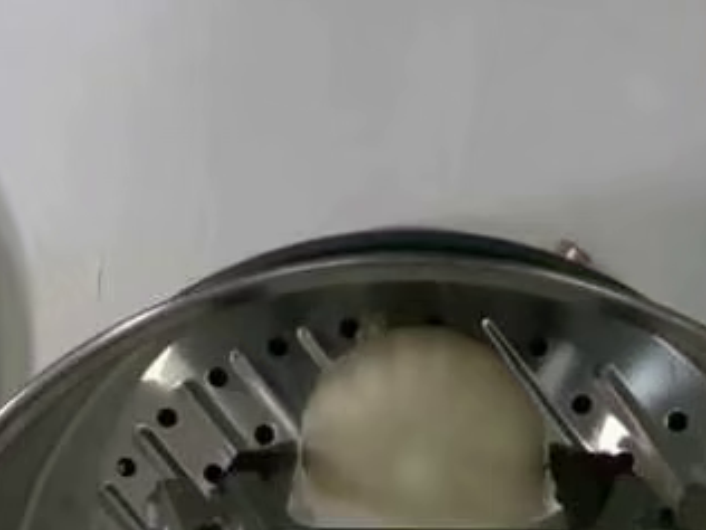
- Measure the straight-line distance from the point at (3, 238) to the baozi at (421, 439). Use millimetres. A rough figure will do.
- Around 278 mm, point to point.
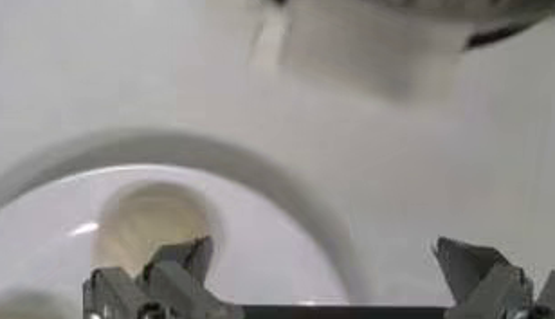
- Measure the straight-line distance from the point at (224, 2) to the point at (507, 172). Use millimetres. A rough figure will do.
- Around 266 mm, point to point.
